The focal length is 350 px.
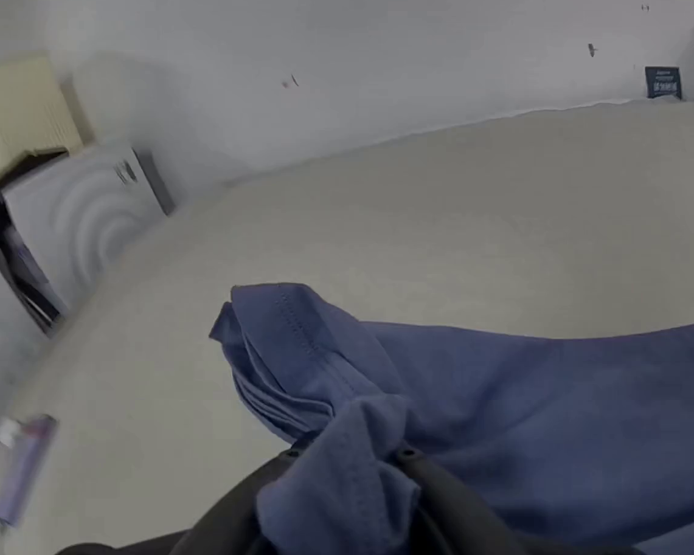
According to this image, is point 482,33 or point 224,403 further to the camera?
point 482,33

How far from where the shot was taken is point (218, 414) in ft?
0.874

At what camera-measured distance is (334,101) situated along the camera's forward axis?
1004mm

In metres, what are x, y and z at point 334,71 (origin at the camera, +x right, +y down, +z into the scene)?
(-0.039, -0.640, 0.951)

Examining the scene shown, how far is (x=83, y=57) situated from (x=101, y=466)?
5.054 feet

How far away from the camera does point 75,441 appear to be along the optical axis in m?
0.283

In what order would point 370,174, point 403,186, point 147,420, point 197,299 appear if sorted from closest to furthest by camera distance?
1. point 147,420
2. point 197,299
3. point 403,186
4. point 370,174

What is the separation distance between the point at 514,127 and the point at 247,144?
85.3 cm

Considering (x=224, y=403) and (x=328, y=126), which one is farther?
(x=328, y=126)

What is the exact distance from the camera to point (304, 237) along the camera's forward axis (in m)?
0.498

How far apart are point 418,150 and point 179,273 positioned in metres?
0.562

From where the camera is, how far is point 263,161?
1.146 metres

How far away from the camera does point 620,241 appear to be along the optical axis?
276 mm

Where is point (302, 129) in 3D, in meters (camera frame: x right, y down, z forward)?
(-0.147, -0.488, 1.068)

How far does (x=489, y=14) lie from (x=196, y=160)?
1.113 metres

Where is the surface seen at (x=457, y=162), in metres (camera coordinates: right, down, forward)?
(0.201, -0.212, 0.590)

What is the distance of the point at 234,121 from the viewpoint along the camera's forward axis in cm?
107.8

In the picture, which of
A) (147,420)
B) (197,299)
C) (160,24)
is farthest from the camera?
(160,24)

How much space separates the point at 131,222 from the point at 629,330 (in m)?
1.229

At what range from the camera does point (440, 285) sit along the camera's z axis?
0.313m

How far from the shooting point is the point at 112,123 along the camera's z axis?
1.108 m

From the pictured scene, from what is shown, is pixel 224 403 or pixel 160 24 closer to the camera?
pixel 224 403

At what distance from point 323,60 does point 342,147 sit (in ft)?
0.962
